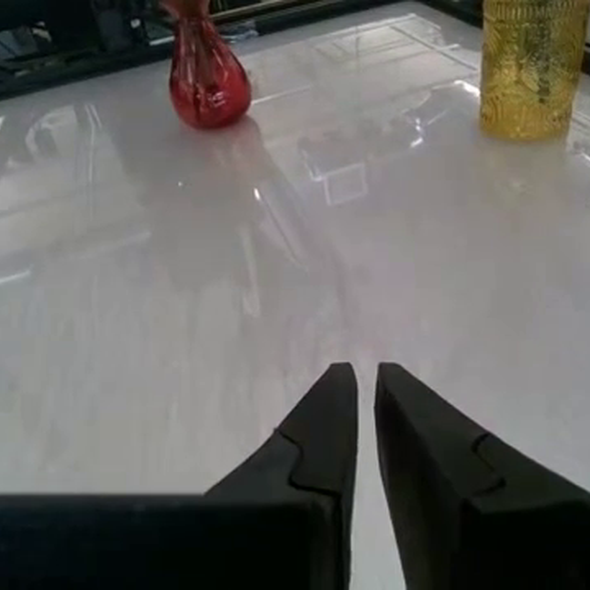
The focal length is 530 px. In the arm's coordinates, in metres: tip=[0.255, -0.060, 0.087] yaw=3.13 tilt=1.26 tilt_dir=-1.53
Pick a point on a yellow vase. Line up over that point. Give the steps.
Yellow vase: pixel (533, 27)
Going straight down, the gripper lands at: (393, 586)
Error right in the image: about 0.119 m
Error up in the image: about 0.272 m
Image right, in the arm's axes = (cos(yaw), sin(yaw)) = (cos(3.13), sin(3.13)) = (-1.000, 0.012)
Image up, in the arm's axes = (-sin(yaw), cos(yaw)) = (-0.012, -1.000)
Move = error right * image right + error up * image up = 0.119 * (-1.000, 0.012) + 0.272 * (-0.012, -1.000) = (-0.122, -0.271) m
Target = tip + move = (0.255, -0.060) + (-0.122, -0.271) = (0.133, -0.331) m
Length of the move = sqrt((-0.122)^2 + (-0.271)^2) = 0.297 m
Lined up to begin with (within 0.02 m)? 0.297 >= 0.02, so no
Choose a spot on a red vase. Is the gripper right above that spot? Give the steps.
Red vase: pixel (208, 84)
Going straight down, the gripper lands at: (393, 586)
Error right in the image: about -0.105 m
Error up in the image: about 0.367 m
Image right, in the arm's axes = (cos(yaw), sin(yaw)) = (cos(3.13), sin(3.13)) = (-1.000, 0.012)
Image up, in the arm's axes = (-sin(yaw), cos(yaw)) = (-0.012, -1.000)
Move = error right * image right + error up * image up = -0.105 * (-1.000, 0.012) + 0.367 * (-0.012, -1.000) = (0.101, -0.368) m
Target = tip + move = (0.255, -0.060) + (0.101, -0.368) = (0.356, -0.428) m
Length of the move = sqrt(0.101^2 + (-0.368)^2) = 0.382 m
Lined up (within 0.02 m)? 0.382 >= 0.02, so no
